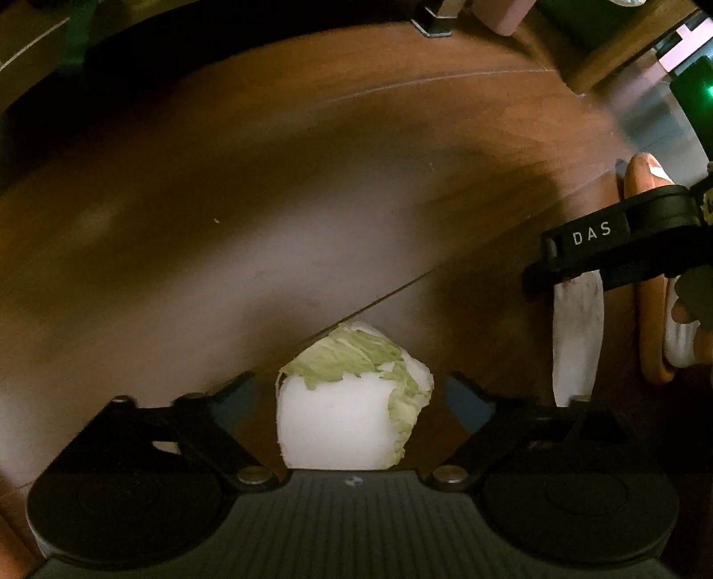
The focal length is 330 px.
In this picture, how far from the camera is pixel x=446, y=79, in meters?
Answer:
0.240 m.
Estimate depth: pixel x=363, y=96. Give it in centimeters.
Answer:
21.9 cm.
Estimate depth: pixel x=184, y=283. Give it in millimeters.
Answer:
173 mm.
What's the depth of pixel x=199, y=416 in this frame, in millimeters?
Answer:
78 mm.
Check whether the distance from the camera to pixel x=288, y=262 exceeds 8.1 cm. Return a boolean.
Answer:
True
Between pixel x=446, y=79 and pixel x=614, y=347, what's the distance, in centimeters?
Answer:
27.6 cm.
